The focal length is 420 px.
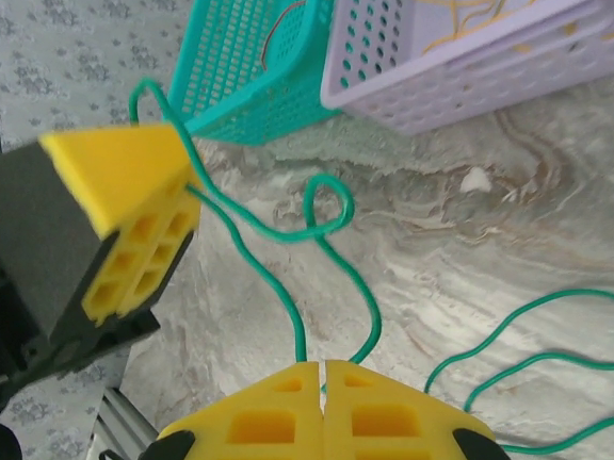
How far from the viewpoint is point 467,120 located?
0.933 ft

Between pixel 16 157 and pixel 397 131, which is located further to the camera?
pixel 397 131

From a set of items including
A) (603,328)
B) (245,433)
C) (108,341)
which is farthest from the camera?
(603,328)

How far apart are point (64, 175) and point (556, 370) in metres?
0.227

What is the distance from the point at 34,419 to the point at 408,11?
2.381 feet

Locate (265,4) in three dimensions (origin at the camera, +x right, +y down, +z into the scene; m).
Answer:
(-0.054, -0.298, 0.547)

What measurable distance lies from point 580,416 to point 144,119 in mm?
714

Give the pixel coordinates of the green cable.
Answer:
(327, 200)

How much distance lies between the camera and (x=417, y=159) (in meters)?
0.310

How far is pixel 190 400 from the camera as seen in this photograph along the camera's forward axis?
465 mm

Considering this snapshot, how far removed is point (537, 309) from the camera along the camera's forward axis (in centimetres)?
21.7

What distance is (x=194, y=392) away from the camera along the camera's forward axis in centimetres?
46.2

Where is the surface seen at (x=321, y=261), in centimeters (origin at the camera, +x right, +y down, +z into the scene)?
(1.3, 2.7, 36.1)

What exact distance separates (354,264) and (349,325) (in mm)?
47

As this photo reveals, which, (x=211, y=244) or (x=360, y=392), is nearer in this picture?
(x=360, y=392)

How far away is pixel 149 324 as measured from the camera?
0.598 feet

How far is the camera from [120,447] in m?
0.572

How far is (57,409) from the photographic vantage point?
637 mm
